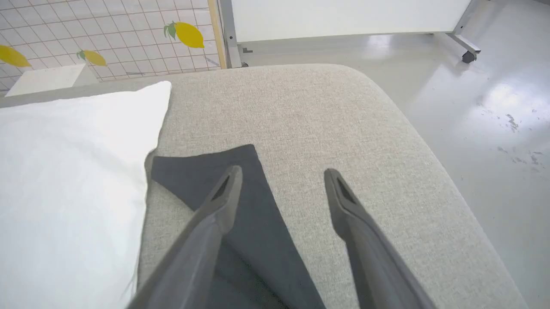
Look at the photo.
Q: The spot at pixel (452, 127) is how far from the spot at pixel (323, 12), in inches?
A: I get 26.4 inches.
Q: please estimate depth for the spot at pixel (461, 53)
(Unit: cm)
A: The depth is 103.4 centimeters.
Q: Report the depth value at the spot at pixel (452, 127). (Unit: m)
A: It's 0.748 meters away.
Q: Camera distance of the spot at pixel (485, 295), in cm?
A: Looks like 16.7 centimeters.
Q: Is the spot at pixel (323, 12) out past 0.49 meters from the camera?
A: Yep.
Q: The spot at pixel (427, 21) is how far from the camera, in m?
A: The camera is 0.971 meters from the spot at pixel (427, 21).
